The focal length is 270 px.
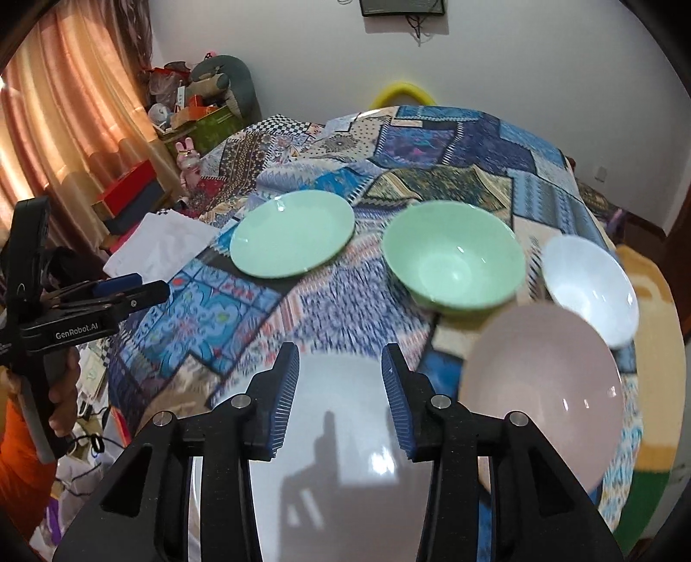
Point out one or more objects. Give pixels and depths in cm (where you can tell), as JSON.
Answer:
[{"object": "green bowl", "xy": [453, 255], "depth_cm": 28.4}, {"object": "green plate", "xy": [291, 233], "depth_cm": 37.9}, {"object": "white bowl", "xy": [589, 285]}, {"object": "pinkish-grey bowl", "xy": [544, 389], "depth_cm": 16.3}, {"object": "white plate", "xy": [341, 454], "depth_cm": 17.1}]

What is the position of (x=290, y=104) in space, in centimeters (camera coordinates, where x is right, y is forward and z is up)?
(-29.1, 134.6, 112.0)

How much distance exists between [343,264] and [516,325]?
0.207m

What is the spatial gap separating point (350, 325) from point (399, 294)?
0.062m

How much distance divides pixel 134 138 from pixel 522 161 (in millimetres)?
1895

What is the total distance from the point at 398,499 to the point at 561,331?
0.179 metres

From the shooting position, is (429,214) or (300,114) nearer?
(429,214)

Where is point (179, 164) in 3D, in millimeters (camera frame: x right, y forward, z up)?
(-613, 819, 473)

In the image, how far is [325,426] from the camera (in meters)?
0.187

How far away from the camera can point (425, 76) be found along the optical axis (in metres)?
0.991

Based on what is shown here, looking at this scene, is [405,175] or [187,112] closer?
[405,175]

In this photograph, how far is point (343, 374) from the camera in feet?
0.668

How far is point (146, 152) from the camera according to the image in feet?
3.839

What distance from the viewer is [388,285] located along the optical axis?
0.270 metres

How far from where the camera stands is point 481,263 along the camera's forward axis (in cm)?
25.8

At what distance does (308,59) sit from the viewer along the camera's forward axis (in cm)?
107.6

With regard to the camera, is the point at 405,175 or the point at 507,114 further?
the point at 507,114

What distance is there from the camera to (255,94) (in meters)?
1.253
